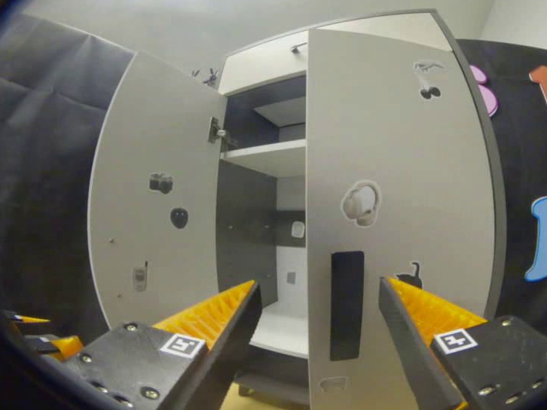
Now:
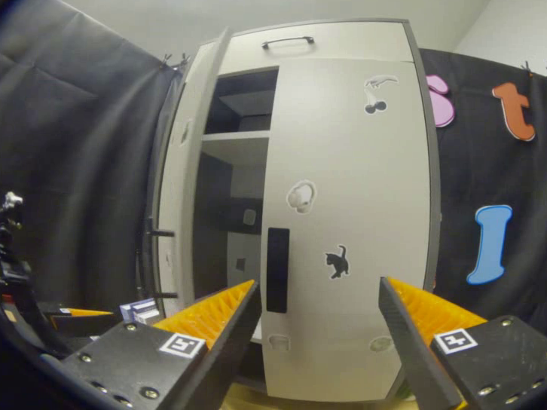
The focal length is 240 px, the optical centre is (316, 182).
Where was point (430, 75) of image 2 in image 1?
[469, 64]
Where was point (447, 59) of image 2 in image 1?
[478, 48]
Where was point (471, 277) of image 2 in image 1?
[529, 274]
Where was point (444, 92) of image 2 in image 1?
[483, 81]
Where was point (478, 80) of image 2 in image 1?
[513, 66]
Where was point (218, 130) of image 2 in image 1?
[258, 142]
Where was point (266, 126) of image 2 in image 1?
[302, 135]
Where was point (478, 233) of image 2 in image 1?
[535, 226]
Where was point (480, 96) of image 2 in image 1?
[518, 82]
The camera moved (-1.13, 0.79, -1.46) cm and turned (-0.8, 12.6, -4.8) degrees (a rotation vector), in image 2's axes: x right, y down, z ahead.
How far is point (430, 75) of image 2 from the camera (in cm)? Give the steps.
Same point in image 1: (469, 64)
Lens distortion: too large to triangulate
Depth: about 73.2 cm
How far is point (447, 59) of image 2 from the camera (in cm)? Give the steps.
Same point in image 1: (478, 48)
Lens distortion: too large to triangulate
Depth: about 72.6 cm
